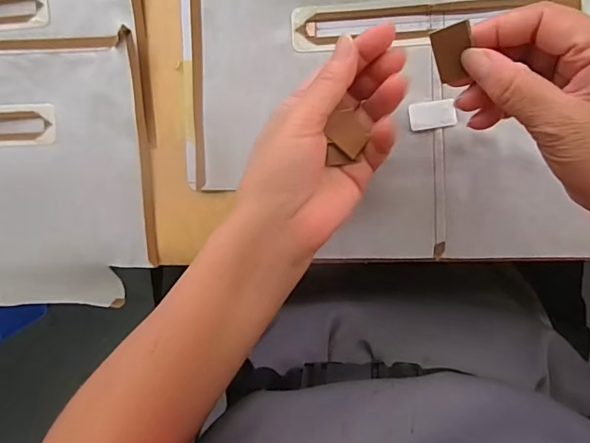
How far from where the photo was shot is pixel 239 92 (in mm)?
346

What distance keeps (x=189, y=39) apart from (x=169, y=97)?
1.86 inches

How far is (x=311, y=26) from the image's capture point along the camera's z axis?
0.330 meters

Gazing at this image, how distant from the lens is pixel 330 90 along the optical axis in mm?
257

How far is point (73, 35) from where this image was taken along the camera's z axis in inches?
14.01

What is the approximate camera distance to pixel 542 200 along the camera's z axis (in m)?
0.325

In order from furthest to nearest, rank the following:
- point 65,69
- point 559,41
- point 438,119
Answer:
point 65,69 → point 438,119 → point 559,41

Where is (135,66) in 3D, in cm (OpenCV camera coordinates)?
(-12.3, -12.1, 35.1)

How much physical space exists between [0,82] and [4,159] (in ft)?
0.202

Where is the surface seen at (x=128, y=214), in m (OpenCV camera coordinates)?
(-0.134, -0.008, 0.375)

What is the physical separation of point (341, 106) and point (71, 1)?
23.5cm

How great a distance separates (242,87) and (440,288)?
0.267 metres

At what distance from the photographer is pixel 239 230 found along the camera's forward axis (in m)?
0.254

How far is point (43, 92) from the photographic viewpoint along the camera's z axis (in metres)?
0.363

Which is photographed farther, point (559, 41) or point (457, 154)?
point (457, 154)

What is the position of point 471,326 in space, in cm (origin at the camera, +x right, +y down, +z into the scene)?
(13.7, 7.9, 35.7)

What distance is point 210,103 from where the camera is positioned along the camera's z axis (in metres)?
0.352

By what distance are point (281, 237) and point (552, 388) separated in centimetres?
24.5

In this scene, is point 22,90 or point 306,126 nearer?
point 306,126

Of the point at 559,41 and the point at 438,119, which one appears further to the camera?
the point at 438,119

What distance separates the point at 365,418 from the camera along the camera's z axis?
9.82 inches

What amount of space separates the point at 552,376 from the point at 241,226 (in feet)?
0.880

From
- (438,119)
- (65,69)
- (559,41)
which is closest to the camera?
(559,41)
